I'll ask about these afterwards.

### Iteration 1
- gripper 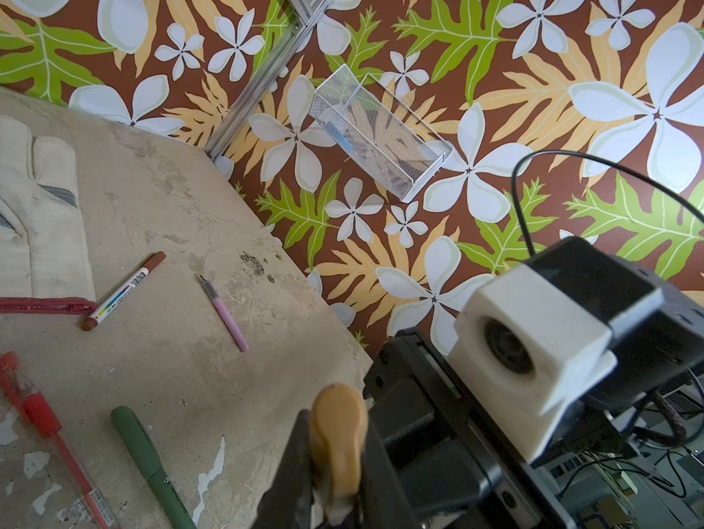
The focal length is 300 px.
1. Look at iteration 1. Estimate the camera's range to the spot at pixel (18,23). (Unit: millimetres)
about 347mm
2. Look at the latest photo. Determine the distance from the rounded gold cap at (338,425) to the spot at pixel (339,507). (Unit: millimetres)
about 15mm

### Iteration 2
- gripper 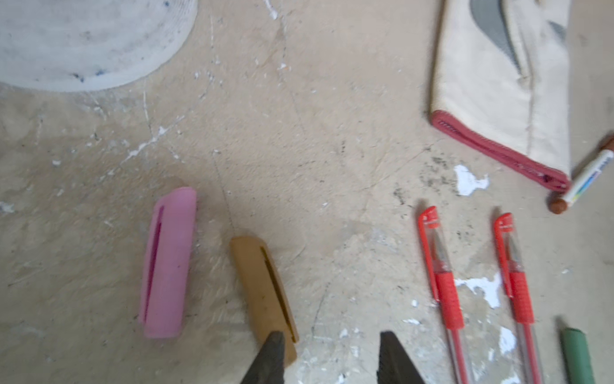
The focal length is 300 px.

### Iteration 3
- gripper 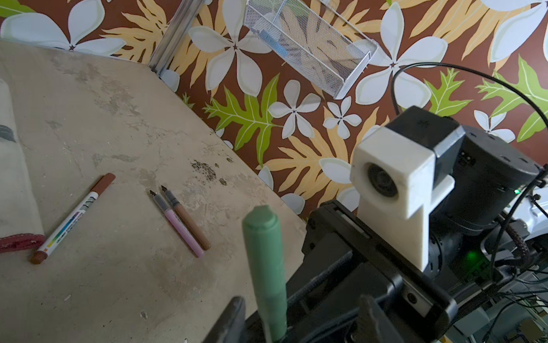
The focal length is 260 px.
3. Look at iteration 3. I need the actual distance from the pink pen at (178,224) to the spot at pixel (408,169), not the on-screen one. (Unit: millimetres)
about 362mm
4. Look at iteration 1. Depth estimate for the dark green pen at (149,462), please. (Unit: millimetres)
about 223mm

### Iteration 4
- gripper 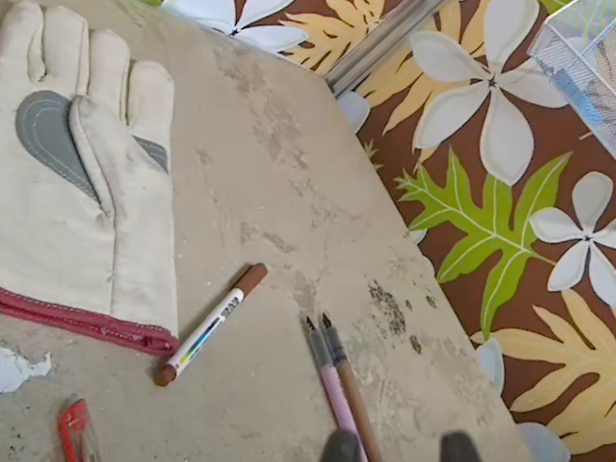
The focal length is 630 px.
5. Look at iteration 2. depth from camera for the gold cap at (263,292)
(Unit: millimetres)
about 136mm
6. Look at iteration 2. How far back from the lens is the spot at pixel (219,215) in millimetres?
about 149mm

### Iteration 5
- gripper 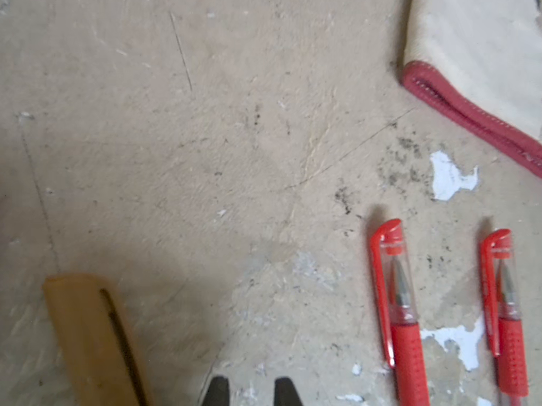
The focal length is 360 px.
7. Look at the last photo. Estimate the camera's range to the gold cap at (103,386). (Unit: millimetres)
about 88mm
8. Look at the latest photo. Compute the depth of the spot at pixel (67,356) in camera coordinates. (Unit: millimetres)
about 88mm
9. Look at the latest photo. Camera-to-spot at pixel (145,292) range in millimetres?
about 105mm
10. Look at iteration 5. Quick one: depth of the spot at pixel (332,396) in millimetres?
about 129mm
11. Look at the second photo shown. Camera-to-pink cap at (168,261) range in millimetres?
about 129mm
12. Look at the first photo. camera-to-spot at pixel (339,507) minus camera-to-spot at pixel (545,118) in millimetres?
about -543mm
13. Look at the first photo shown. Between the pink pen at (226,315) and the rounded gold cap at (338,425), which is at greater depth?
the pink pen
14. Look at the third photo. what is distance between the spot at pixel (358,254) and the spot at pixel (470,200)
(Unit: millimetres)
about 96mm
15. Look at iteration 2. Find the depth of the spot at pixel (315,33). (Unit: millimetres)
about 189mm
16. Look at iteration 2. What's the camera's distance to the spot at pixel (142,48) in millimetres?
about 146mm
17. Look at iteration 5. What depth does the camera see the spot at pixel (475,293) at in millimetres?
about 165mm
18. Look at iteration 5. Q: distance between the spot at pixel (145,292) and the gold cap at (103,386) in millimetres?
about 25mm
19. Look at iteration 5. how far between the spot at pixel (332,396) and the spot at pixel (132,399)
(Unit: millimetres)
about 70mm
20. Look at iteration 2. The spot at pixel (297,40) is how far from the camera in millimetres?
about 184mm
